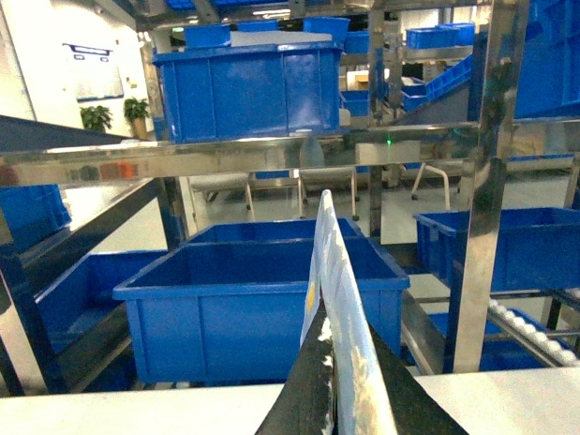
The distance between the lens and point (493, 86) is 39.8 centimetres.
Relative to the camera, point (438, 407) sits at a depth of 6.1 centimetres.
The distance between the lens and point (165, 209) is 124.1 centimetres.
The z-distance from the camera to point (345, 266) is 9.8 centimetres.
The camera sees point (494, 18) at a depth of 37.8 centimetres.
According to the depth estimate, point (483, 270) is 47.5 centimetres from the camera.
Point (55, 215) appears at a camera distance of 81.4 centimetres.
